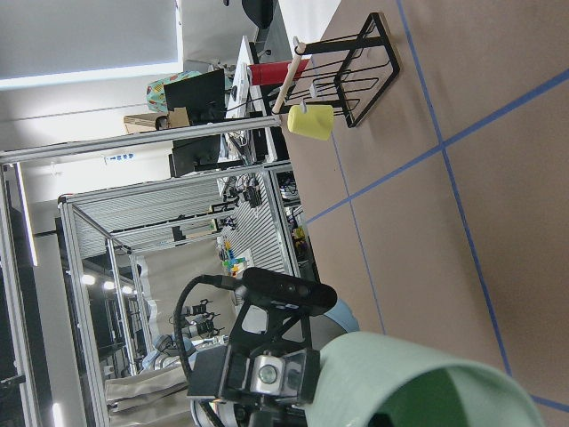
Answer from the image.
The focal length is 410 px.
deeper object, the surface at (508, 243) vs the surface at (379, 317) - The surface at (379, 317).
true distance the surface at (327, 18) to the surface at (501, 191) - 820 mm.
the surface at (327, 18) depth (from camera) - 1174 mm.
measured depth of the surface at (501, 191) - 572 mm.
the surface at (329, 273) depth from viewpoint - 1323 mm.
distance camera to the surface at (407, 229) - 824 mm.
